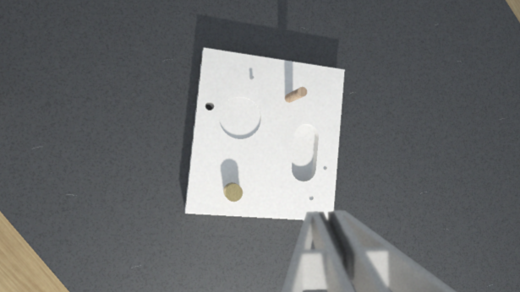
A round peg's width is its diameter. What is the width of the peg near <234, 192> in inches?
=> 0.8
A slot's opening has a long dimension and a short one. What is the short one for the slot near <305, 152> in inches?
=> 1.3
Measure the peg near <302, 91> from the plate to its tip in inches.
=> 2.1
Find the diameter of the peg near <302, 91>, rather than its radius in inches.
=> 0.5
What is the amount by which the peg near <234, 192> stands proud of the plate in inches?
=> 0.8
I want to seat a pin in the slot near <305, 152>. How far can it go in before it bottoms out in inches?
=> 0.5
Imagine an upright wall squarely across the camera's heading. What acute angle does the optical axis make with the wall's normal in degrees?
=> 78
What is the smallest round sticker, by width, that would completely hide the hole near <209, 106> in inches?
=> 0.4
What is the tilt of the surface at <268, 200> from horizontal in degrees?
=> 0
